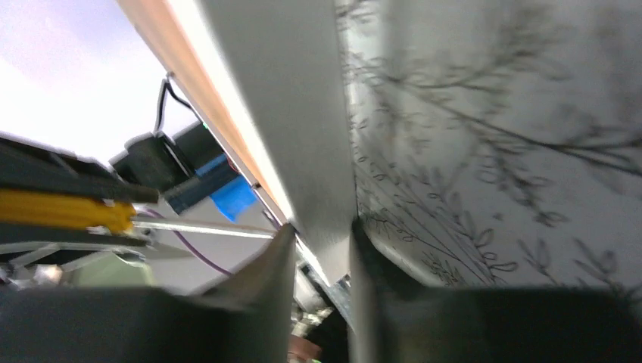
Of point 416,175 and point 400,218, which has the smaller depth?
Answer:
Point 416,175
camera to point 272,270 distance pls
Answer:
8.7 centimetres
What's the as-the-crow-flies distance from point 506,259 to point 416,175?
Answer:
2.6 centimetres
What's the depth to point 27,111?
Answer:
60.5 centimetres
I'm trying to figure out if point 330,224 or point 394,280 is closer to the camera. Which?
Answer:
Point 394,280
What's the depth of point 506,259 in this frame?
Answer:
6.7 centimetres
